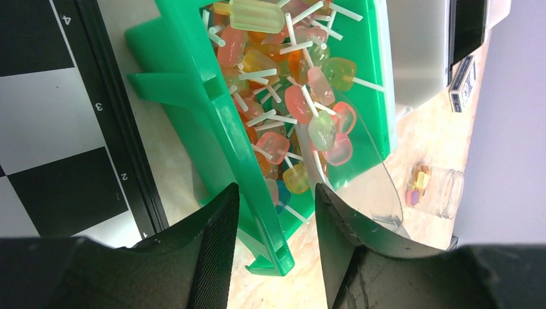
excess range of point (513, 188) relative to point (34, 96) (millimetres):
605
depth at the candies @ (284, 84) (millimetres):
163
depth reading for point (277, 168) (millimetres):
201
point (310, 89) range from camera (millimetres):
155
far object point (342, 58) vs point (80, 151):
point (342, 58)
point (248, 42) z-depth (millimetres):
147
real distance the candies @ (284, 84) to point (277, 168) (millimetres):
64
